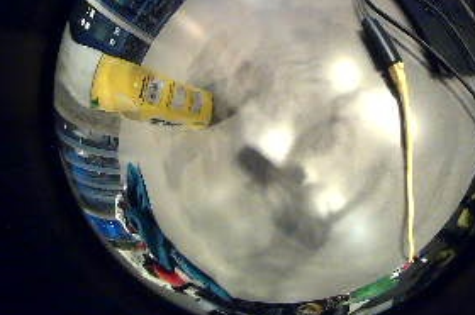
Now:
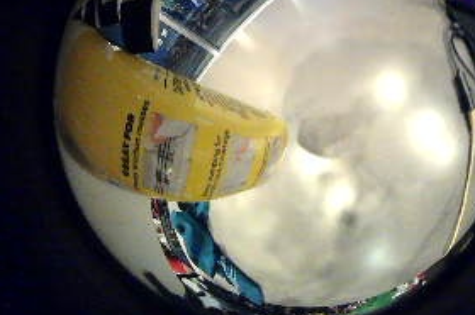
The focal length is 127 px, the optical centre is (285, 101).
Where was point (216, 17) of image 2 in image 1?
[165, 9]
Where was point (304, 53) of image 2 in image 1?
[203, 33]
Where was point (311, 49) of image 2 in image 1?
[209, 28]
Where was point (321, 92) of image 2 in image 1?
[204, 67]
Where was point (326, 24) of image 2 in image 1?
[230, 2]
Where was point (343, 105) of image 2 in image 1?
[217, 78]
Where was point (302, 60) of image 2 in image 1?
[200, 39]
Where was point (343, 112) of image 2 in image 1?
[216, 85]
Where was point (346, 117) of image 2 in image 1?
[218, 89]
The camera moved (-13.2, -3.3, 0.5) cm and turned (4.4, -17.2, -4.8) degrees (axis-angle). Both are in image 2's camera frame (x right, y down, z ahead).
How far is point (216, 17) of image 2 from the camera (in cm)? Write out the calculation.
Same point in image 1: (165, 9)
Lens distortion: too large to triangulate
Depth ≈ 163.9 cm
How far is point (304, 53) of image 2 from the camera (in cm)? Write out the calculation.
Same point in image 1: (203, 33)
Lens distortion: too large to triangulate
Depth ≈ 27.1 cm
